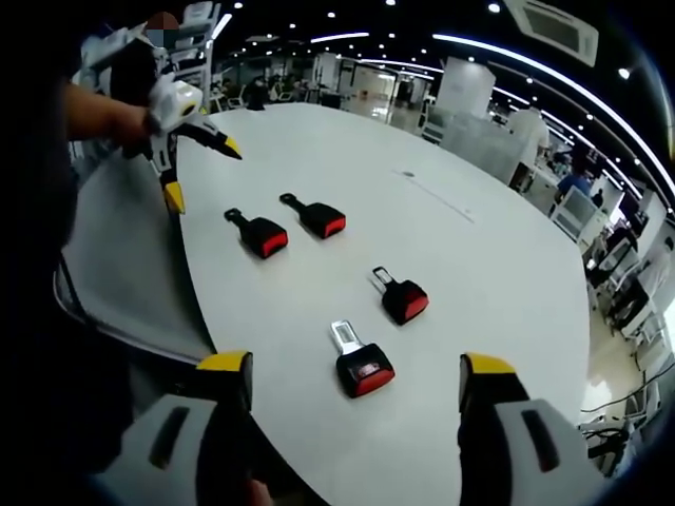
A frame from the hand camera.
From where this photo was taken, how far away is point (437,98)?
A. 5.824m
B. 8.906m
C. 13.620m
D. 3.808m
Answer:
D
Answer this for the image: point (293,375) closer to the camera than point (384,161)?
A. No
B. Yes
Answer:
B
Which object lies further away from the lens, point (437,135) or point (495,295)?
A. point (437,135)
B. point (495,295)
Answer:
A
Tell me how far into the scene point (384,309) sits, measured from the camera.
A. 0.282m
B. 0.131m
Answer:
A
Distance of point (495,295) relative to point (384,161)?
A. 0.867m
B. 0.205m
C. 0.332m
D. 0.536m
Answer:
D
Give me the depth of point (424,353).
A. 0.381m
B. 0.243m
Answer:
B
